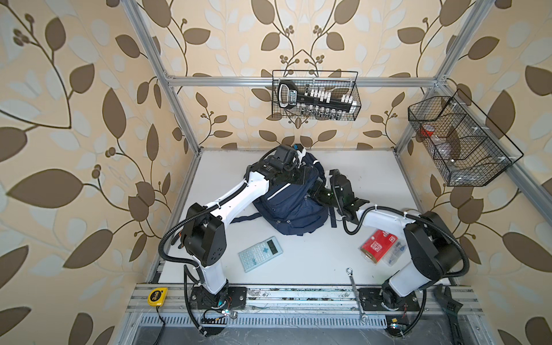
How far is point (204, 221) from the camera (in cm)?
51.9
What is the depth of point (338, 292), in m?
0.77
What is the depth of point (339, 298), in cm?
76.1
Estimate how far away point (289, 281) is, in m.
0.79
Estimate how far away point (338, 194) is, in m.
0.71
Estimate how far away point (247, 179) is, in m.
0.56
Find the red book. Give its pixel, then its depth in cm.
(379, 243), 86.6 cm
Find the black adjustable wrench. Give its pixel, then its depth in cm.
(450, 306), 72.3 cm
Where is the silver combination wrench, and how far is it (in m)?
(364, 317), 0.711 m
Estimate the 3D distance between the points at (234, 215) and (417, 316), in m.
0.70
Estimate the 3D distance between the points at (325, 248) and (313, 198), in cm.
22.0
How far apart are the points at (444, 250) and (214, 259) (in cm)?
52.1
